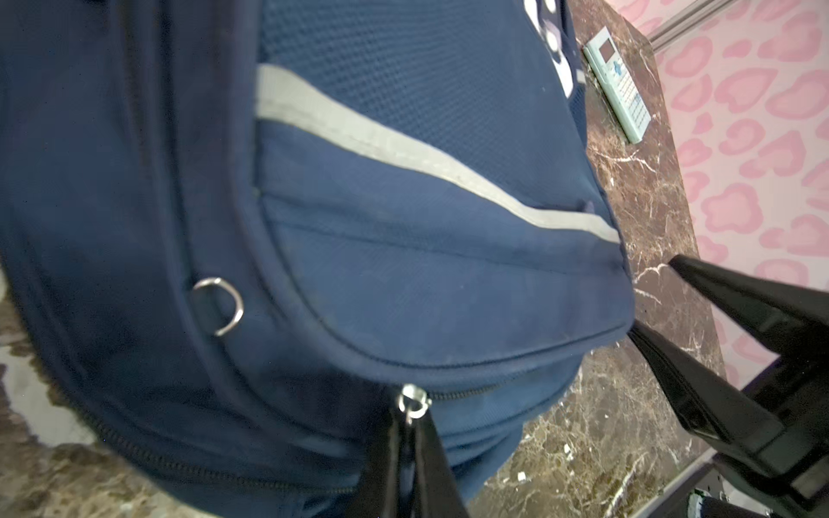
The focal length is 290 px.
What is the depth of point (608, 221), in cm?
18.4
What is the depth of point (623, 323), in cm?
15.5
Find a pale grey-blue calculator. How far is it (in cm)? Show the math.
Location: (602, 55)
Endpoints: (594, 37), (643, 135)
Span in the image = √((643 − 594)² + (135 − 37)²) = 110 px
Physical span ≈ 16.0 cm
Depth = focal length × physical span ÷ span in the image = 290 × 16.0 ÷ 110 = 42.2 cm
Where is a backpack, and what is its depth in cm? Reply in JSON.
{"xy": [306, 216], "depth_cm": 6.0}
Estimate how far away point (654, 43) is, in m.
0.639
